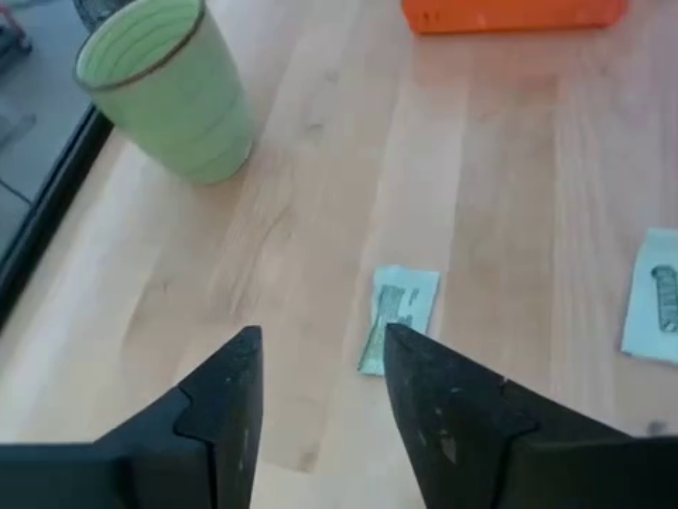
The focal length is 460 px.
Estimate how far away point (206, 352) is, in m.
0.260
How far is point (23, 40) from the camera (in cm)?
287.7
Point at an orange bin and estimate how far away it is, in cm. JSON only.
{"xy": [430, 21], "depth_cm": 31.5}
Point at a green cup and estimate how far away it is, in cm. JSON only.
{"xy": [156, 69], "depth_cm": 23.9}
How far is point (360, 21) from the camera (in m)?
0.361
